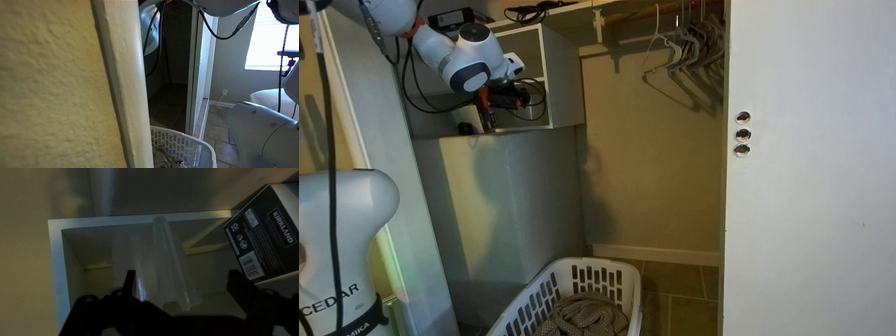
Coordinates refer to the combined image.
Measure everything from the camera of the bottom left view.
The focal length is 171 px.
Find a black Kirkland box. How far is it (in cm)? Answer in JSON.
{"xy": [264, 230], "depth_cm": 23.4}
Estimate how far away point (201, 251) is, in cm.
63.8
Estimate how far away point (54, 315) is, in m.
0.526
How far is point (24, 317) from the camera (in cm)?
50.4
